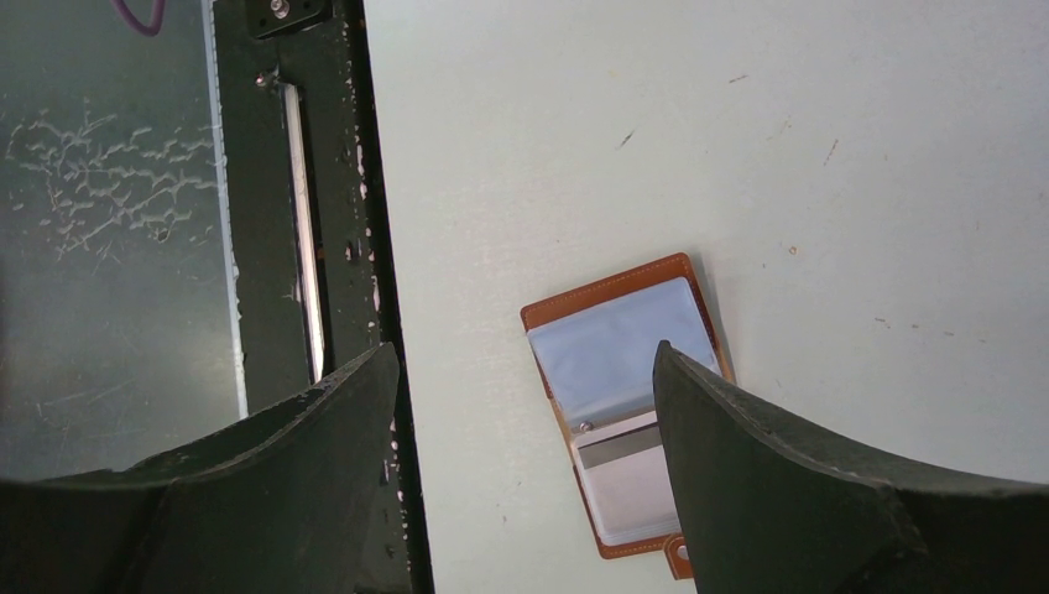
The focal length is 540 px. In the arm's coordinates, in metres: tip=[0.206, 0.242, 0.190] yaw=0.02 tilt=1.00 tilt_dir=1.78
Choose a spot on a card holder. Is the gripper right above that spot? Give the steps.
Card holder: pixel (599, 327)
Spot straight below the gripper: (605, 348)
Error right in the image ~ -0.003 m
Error up in the image ~ 0.012 m
Image right, in the arm's axes = (cos(yaw), sin(yaw)) = (cos(0.02), sin(0.02)) = (1.000, 0.020)
Image up, in the arm's axes = (-sin(yaw), cos(yaw)) = (-0.020, 1.000)
Move = error right * image right + error up * image up = -0.003 * (1.000, 0.020) + 0.012 * (-0.020, 1.000) = (-0.003, 0.012) m
Goal = tip + move = (0.206, 0.242) + (-0.003, 0.012) = (0.203, 0.254) m
Distance to move = sqrt((-0.003)**2 + 0.012**2) = 0.012 m
Lined up (within 0.02 m)? 0.012 < 0.02, so yes
